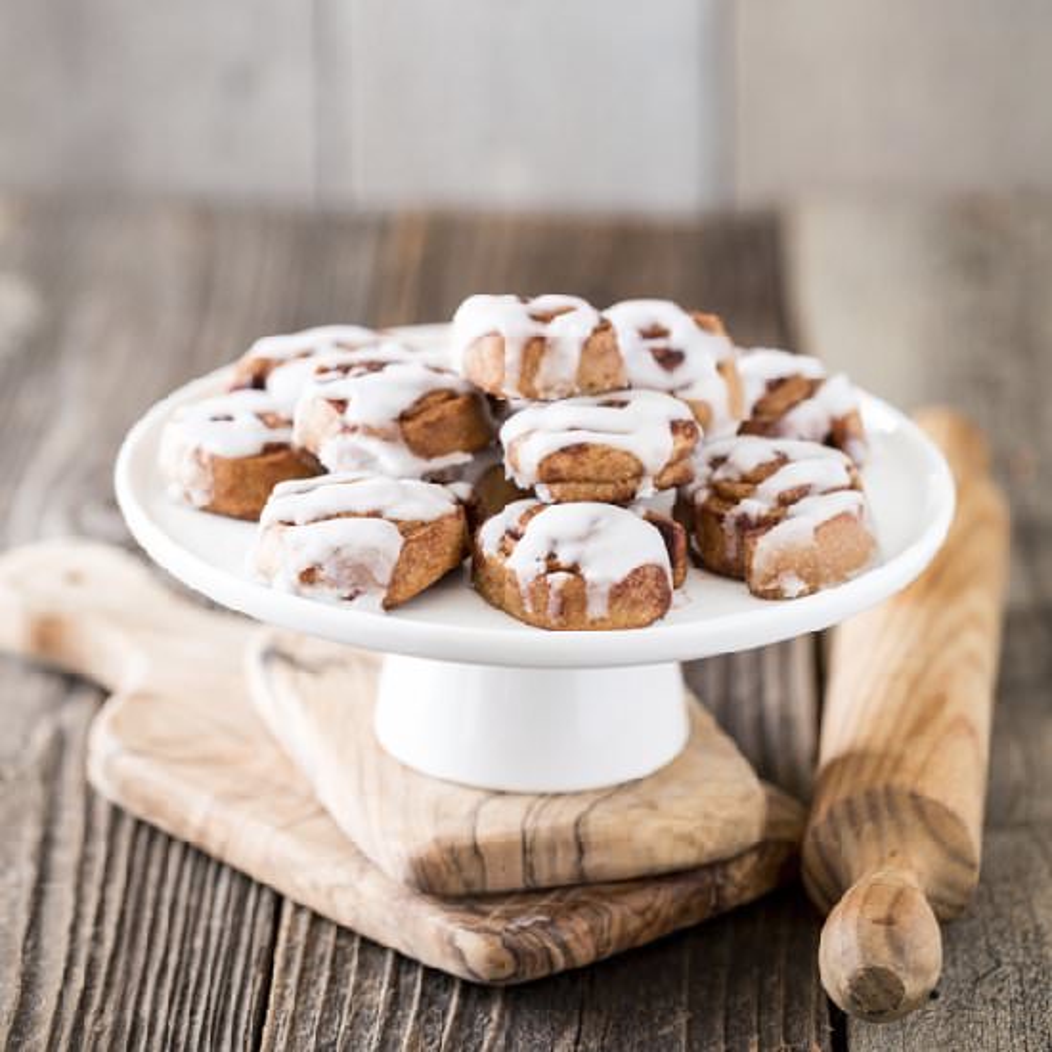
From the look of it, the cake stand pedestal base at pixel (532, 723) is 99.5 centimeters from the camera.
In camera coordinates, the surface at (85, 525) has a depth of 129.7 centimeters.
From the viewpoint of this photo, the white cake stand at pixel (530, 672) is 99.0 centimeters away.
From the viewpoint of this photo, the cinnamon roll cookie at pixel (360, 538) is 91.9 centimeters away.
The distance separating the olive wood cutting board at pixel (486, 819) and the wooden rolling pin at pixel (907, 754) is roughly 14.6 centimeters.
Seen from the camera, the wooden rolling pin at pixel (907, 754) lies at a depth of 100.4 centimeters.
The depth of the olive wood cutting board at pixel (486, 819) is 98.1 centimeters.
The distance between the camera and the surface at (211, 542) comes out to 97.0 centimeters.
